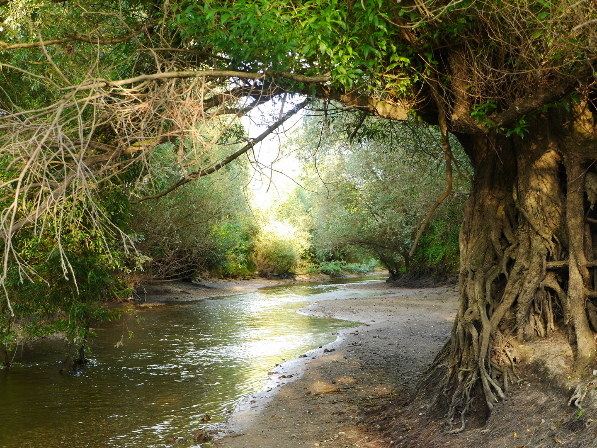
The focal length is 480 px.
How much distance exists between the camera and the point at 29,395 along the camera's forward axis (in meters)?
9.67

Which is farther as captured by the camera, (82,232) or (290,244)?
(290,244)

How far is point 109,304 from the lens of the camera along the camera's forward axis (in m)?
23.0

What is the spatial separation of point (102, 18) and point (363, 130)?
17.9 feet

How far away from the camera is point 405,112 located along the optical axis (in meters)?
6.52

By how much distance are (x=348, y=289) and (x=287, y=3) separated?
2910 centimetres

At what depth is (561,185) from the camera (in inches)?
251

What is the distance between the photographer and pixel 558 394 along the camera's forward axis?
494 centimetres

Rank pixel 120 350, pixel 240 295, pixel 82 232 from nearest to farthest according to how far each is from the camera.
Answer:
pixel 82 232
pixel 120 350
pixel 240 295

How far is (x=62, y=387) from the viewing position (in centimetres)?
1025

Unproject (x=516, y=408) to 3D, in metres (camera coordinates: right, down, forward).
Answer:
(2.36, 2.00, 5.15)

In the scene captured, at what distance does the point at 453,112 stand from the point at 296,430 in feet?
15.8

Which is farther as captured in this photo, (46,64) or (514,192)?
(46,64)

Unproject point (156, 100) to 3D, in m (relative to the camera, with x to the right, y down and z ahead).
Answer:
(-1.52, -1.32, 5.24)

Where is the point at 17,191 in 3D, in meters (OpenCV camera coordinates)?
(-2.08, -0.24, 3.68)

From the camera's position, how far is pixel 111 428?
770 centimetres

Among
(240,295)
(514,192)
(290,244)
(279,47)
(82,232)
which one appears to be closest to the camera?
(279,47)

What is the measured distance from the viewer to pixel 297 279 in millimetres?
44760

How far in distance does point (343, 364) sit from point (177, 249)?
49.3 ft

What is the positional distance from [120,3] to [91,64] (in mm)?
1533

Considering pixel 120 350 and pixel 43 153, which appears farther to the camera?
pixel 120 350

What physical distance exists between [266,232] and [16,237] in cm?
3326

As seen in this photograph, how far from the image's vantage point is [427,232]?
28291 mm
